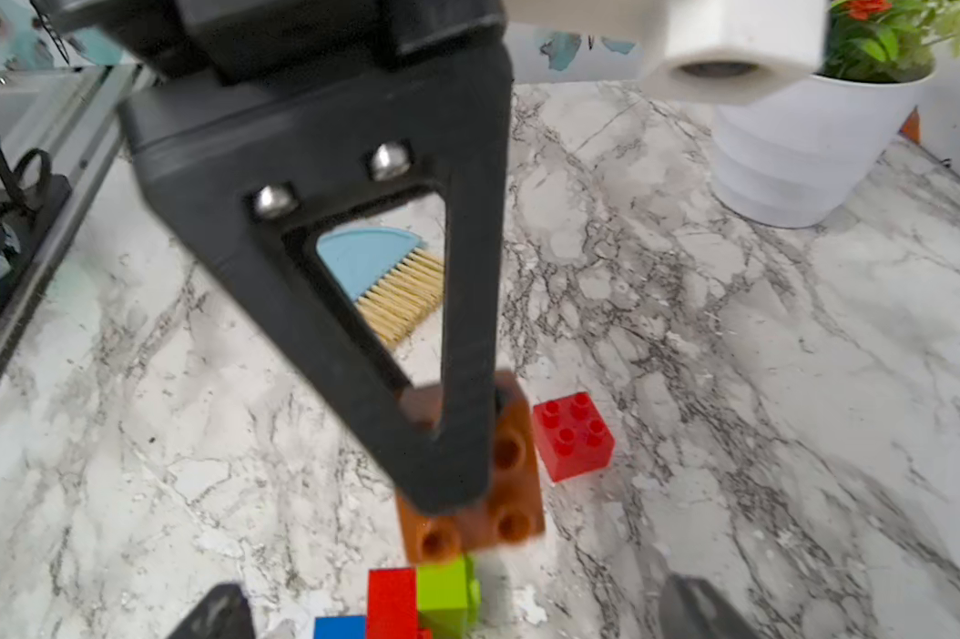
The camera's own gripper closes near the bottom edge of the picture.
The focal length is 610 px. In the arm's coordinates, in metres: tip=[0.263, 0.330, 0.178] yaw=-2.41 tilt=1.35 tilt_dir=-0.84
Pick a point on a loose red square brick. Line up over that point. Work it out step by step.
Loose red square brick: pixel (573, 438)
Spot straight below the gripper: below the picture
Error right in the picture ~ 0.067 m
Error up in the picture ~ 0.140 m
Picture right, in the arm's axes = (cos(yaw), sin(yaw)) = (cos(-2.41), sin(-2.41)) = (-0.744, -0.668)
Picture up, in the arm's axes = (-sin(yaw), cos(yaw)) = (0.668, -0.744)
Move = error right * picture right + error up * picture up = 0.067 * (-0.744, -0.668) + 0.140 * (0.668, -0.744) = (0.044, -0.149) m
New position = tip + move = (0.263, 0.330) + (0.044, -0.149) = (0.307, 0.181) m
Distance to move = sqrt(0.044**2 + (-0.149)**2) = 0.155 m
Lined up before the move (within 0.02 m)? 0.155 >= 0.02, so no
